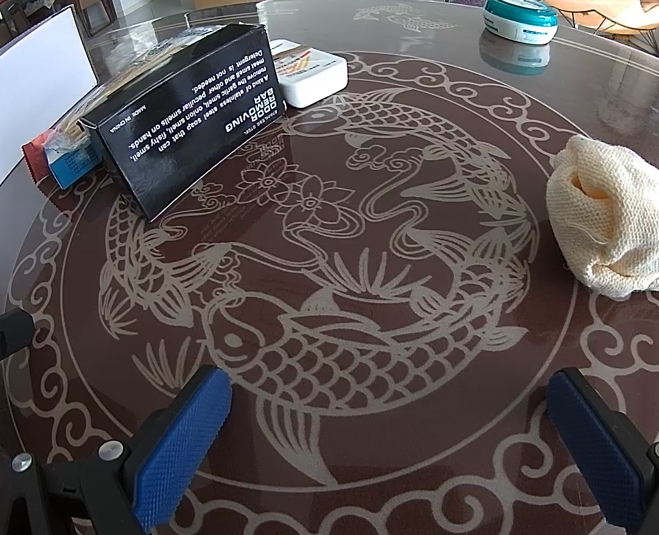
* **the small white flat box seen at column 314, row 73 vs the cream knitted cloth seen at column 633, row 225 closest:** cream knitted cloth
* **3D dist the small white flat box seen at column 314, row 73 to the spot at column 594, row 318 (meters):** 0.201
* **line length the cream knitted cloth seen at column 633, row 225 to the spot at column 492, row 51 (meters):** 0.245
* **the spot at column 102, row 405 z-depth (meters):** 0.122
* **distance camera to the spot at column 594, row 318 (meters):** 0.117
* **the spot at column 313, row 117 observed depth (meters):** 0.210
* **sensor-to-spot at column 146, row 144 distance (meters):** 0.154
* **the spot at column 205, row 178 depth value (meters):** 0.189
